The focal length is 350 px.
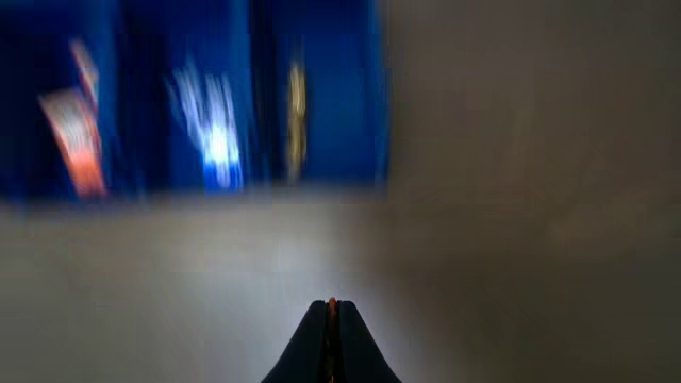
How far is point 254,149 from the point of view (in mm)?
239

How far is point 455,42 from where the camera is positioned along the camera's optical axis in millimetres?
324

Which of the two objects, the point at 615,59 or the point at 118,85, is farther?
the point at 615,59

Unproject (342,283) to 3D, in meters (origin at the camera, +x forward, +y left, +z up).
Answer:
(0.297, -0.003, -0.076)

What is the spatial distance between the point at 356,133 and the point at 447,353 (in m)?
0.201

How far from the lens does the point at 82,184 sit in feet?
0.952

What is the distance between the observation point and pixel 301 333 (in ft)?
0.240

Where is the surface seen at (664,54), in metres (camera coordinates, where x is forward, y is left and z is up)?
(0.320, -0.300, 0.129)

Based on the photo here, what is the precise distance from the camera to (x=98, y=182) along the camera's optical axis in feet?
0.947

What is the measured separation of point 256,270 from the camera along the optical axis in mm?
300

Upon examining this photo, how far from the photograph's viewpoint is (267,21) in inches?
11.58

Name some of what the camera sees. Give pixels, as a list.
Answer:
- tray (366,106)
- candy (332,304)

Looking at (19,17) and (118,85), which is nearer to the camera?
(118,85)

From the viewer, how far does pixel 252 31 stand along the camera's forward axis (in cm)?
24.3

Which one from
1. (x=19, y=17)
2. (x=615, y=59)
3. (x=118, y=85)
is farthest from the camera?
(x=615, y=59)

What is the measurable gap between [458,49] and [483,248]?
0.184 m

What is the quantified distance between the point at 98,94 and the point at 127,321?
188 mm

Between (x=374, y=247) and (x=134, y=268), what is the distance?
20.9cm
